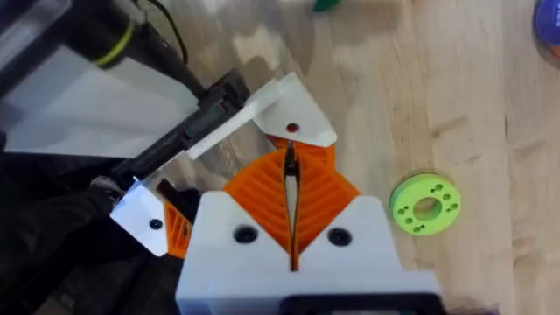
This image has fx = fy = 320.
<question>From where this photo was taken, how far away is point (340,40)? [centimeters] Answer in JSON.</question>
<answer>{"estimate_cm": 37.0}</answer>
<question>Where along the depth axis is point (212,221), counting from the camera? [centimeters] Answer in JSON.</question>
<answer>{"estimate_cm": 14.4}</answer>
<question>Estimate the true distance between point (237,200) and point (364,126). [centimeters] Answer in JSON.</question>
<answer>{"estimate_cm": 28.5}</answer>
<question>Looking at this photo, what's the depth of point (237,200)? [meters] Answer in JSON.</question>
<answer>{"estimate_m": 0.160}</answer>
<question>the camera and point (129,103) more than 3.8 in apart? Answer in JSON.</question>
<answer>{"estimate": true}</answer>
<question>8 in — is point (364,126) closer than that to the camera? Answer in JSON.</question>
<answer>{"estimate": false}</answer>
